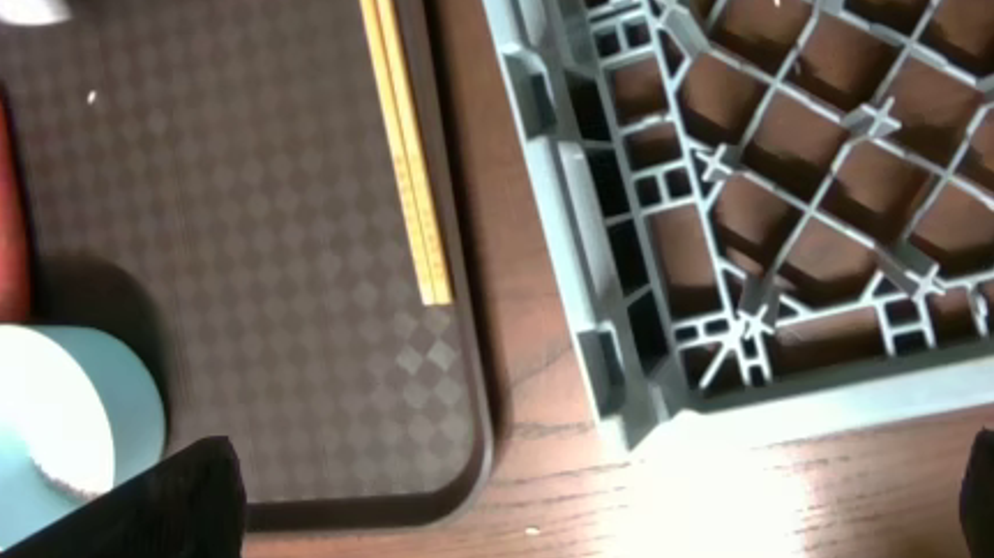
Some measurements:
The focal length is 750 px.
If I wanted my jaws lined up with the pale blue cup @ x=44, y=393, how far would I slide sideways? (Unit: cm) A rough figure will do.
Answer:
left by 30 cm
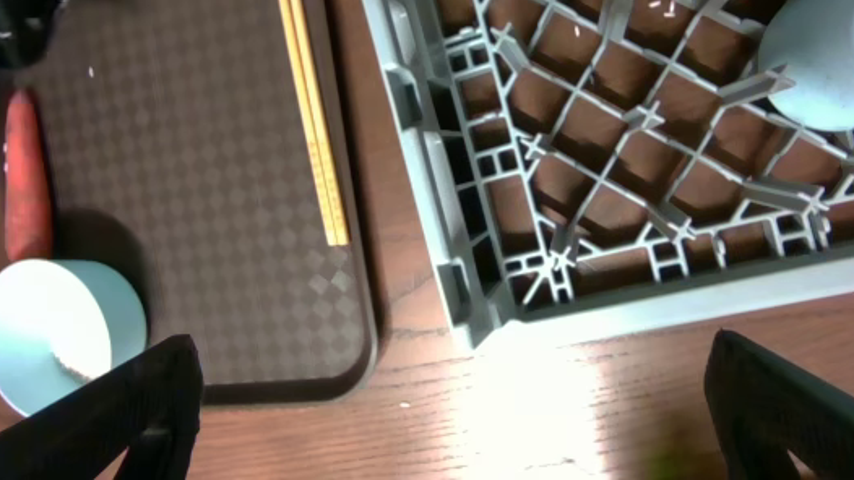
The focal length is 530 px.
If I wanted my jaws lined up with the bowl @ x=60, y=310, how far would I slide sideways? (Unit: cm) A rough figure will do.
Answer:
left by 31 cm
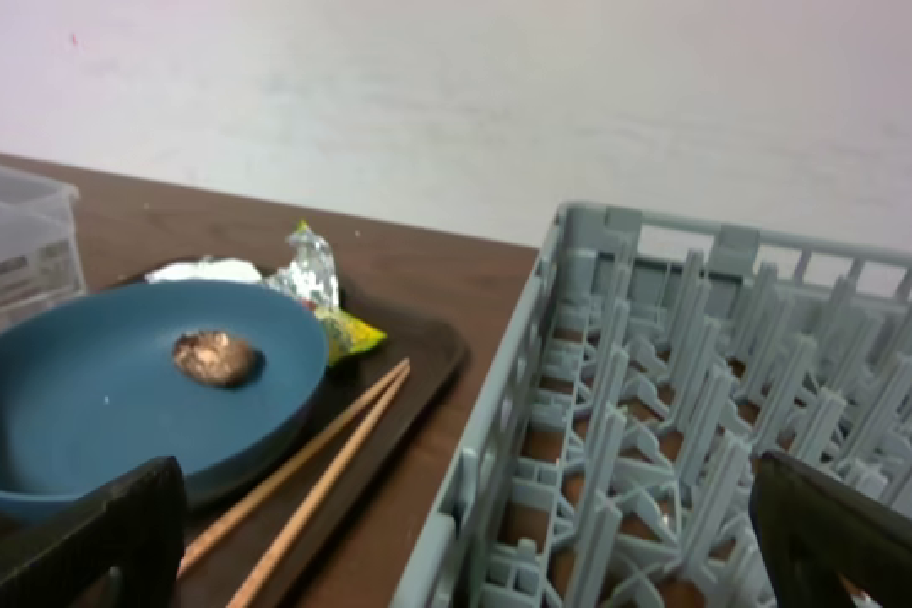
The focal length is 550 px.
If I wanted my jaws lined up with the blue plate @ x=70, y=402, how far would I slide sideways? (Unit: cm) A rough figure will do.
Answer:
left by 25 cm
